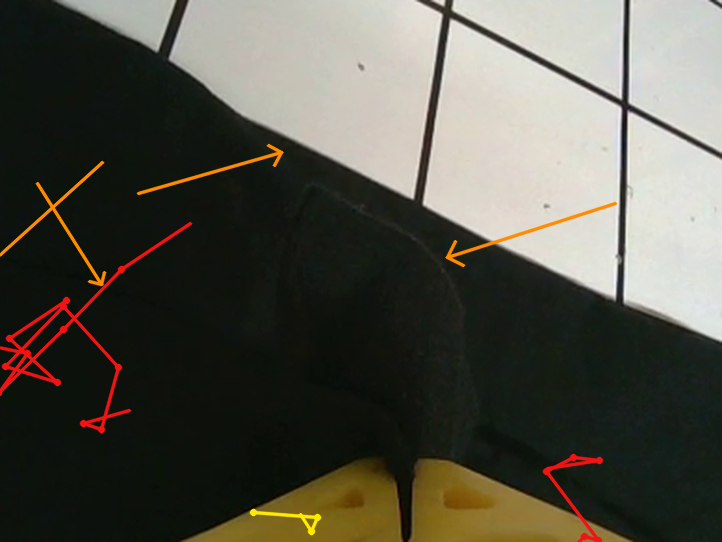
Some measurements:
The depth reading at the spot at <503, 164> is 29.0 cm.
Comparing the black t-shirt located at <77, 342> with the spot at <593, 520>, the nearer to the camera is the black t-shirt located at <77, 342>.
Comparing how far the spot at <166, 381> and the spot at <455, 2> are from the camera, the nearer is the spot at <166, 381>.
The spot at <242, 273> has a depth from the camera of 21.8 cm.
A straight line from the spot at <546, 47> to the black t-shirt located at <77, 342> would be 23.3 cm long.
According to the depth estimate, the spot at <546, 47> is 32.0 cm from the camera.
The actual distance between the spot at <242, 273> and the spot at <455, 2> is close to 15.9 cm.
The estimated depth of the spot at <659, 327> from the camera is 29.8 cm.
